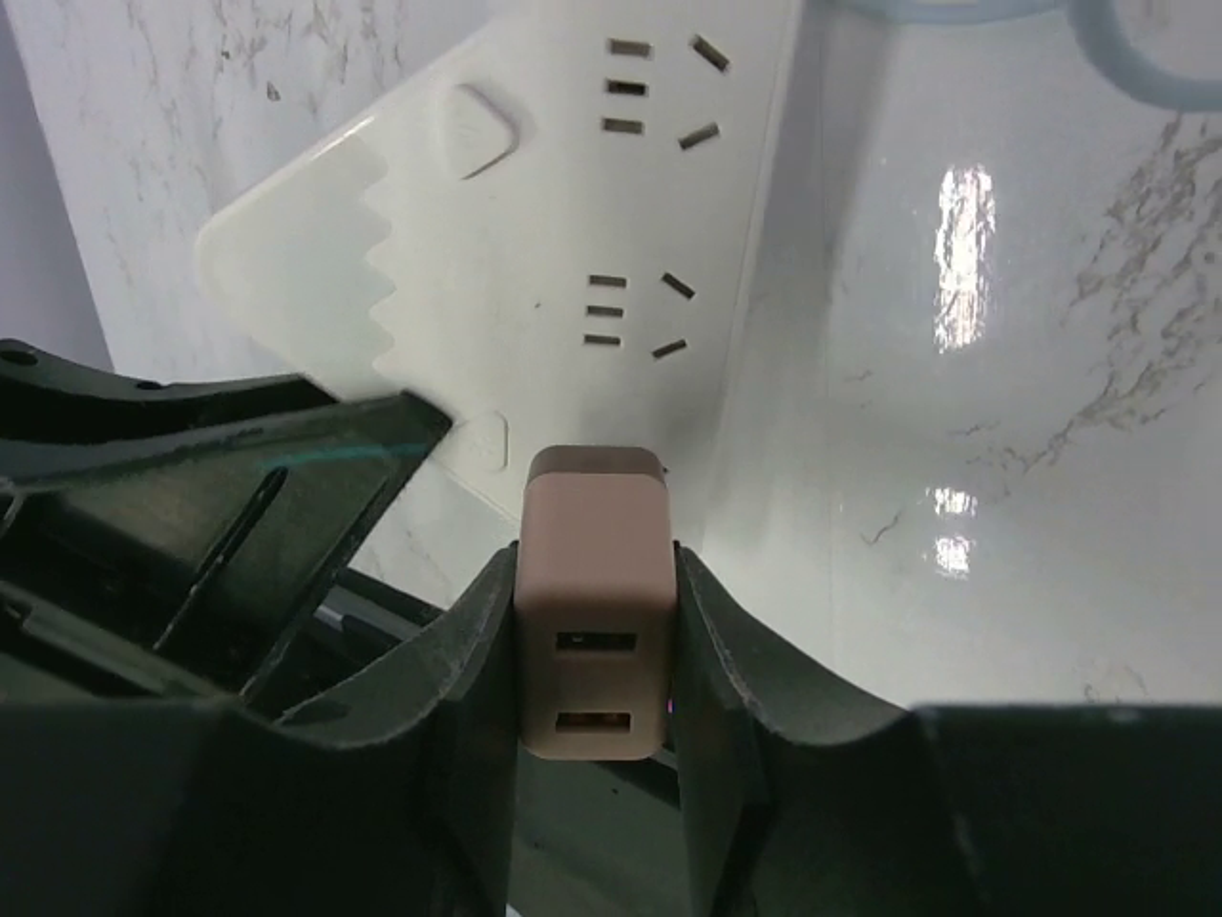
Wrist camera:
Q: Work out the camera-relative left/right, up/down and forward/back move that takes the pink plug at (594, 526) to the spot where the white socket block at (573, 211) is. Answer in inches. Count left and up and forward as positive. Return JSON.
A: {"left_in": 0.2, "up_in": 2.3, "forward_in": 0.7}
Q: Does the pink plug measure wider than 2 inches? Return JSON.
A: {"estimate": false}
